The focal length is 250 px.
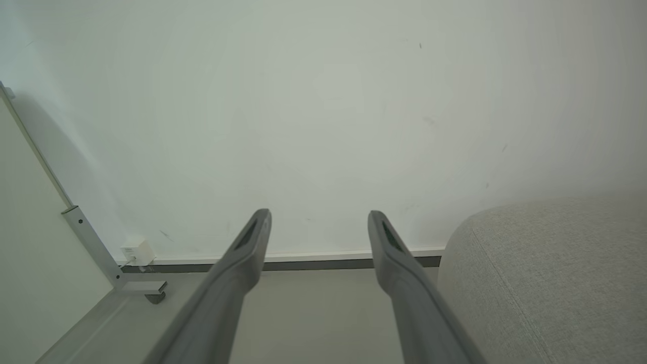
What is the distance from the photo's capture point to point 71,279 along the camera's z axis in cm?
69.7

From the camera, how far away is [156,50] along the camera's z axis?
589 mm

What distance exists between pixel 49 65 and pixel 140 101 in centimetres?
30.1

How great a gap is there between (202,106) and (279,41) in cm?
26.1

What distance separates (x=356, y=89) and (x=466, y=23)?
0.789ft

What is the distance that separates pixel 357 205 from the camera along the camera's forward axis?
698mm

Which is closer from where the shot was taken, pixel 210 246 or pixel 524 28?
pixel 524 28

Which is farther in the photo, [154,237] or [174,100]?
[154,237]

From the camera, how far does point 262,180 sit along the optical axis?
712mm

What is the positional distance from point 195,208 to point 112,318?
47.8 cm

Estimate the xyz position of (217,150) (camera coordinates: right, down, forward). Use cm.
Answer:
(-29.5, -14.1, 69.1)

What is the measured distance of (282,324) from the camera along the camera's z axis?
67.5 cm

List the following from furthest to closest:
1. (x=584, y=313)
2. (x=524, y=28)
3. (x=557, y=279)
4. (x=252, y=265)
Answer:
(x=524, y=28) → (x=557, y=279) → (x=584, y=313) → (x=252, y=265)

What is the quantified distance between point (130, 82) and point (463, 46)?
80.6cm

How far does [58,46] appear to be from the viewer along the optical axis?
621 mm

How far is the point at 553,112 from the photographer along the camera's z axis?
509 millimetres

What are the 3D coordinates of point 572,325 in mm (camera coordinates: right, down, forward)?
(230, 115, 215)

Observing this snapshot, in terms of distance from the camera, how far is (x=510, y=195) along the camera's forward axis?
24.06 inches

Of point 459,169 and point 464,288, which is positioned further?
point 459,169

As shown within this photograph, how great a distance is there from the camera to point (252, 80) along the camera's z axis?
0.586 meters

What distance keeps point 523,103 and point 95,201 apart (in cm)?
131.9

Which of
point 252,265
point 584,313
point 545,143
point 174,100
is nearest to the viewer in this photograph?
point 252,265

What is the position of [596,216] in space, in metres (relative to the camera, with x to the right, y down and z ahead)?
(0.352, 0.020, 0.300)
